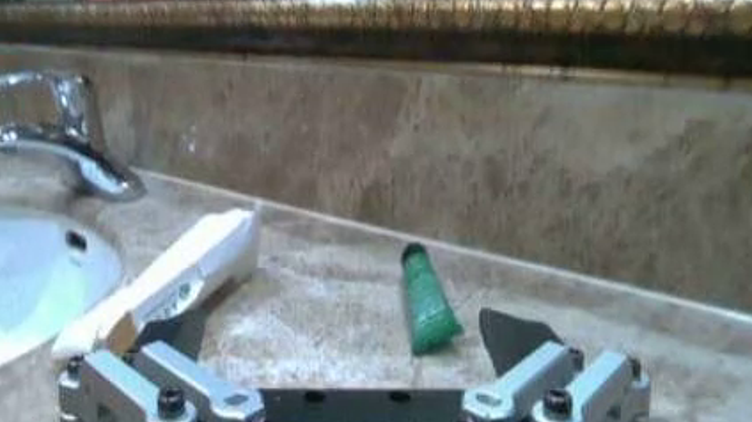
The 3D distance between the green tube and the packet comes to 193 millimeters.
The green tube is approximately 35 millimeters in width.
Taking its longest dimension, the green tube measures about 80 millimeters.
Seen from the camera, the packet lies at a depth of 426 millimeters.
